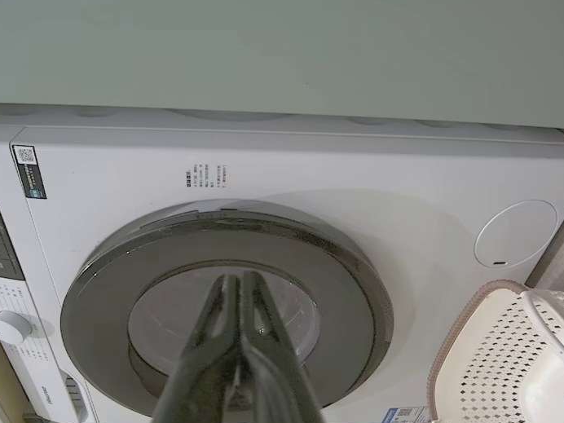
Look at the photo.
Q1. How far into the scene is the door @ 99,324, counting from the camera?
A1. Approx. 54.9 cm

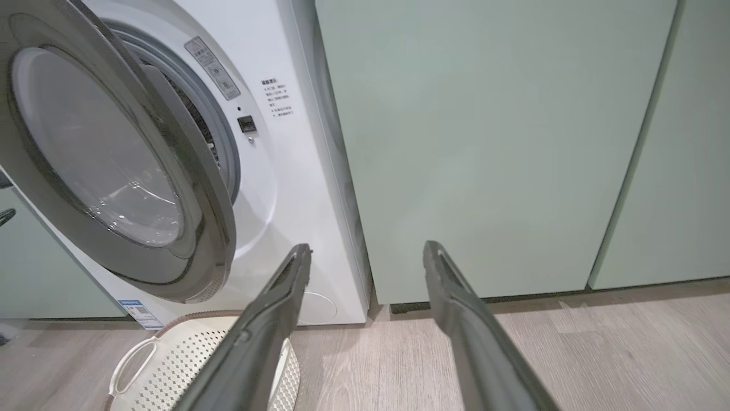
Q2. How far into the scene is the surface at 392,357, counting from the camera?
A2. Approx. 57.4 cm

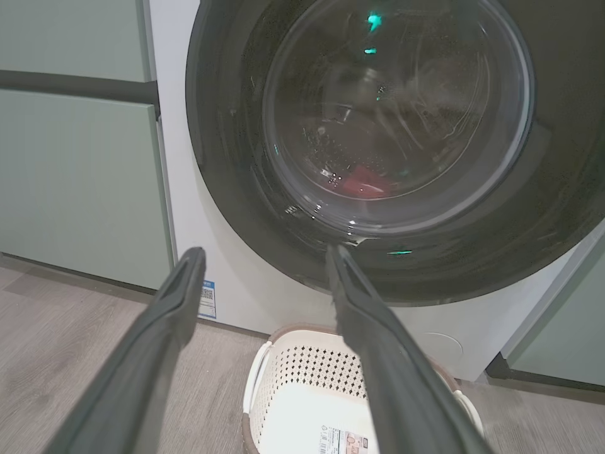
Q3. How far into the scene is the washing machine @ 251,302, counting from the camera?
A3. Approx. 61.0 cm

